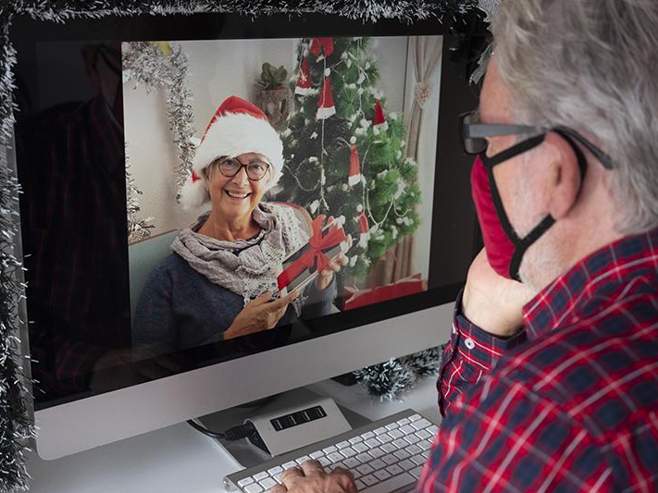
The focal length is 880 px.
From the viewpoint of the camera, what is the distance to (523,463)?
0.63m

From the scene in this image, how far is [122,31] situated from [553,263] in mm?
516

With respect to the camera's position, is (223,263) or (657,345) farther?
(223,263)

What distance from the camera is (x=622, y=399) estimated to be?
2.03ft

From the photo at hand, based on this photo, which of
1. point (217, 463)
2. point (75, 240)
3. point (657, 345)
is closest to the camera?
point (657, 345)

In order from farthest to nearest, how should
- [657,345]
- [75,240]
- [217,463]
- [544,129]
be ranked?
1. [217,463]
2. [75,240]
3. [544,129]
4. [657,345]

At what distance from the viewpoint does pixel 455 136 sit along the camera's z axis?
1328 millimetres

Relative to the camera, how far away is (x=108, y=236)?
3.30ft

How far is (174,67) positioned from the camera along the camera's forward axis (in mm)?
1004

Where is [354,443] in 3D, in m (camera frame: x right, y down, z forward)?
(0.03, 0.26, 1.18)

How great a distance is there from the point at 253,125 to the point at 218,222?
0.13m

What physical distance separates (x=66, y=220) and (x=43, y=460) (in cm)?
39

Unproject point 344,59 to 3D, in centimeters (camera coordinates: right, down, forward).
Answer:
(2, -25, 116)

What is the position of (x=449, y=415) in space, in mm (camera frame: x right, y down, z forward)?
(96, 135, 701)

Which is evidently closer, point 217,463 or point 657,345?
point 657,345

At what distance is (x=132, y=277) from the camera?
104 centimetres

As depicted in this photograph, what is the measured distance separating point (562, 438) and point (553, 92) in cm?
29

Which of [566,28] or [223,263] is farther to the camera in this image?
[223,263]

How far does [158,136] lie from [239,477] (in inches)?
16.8

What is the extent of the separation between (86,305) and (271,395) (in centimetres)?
34

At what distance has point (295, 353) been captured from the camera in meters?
1.23

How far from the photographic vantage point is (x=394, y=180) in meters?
1.27

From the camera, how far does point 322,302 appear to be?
1.24 m
